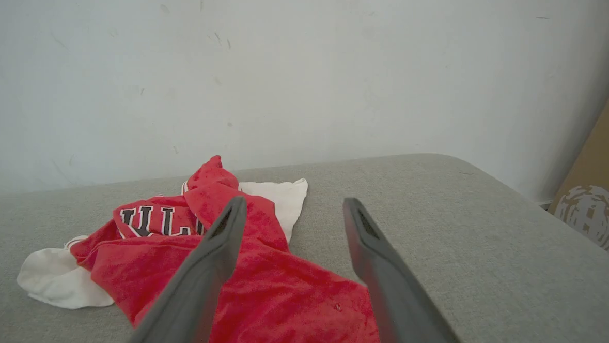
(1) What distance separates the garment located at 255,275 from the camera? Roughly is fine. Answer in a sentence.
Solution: From where the picture was taken, the garment located at 255,275 is about 19 cm away.
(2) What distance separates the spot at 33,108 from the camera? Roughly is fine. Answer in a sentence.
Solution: From where the picture was taken, the spot at 33,108 is about 46 cm away.
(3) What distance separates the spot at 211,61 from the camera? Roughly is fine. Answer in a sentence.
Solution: From where the picture was taken, the spot at 211,61 is about 47 cm away.
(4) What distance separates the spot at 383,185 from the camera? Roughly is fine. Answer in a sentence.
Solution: From where the picture was taken, the spot at 383,185 is about 37 cm away.
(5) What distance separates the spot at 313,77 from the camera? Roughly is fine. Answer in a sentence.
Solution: From where the picture was taken, the spot at 313,77 is about 51 cm away.
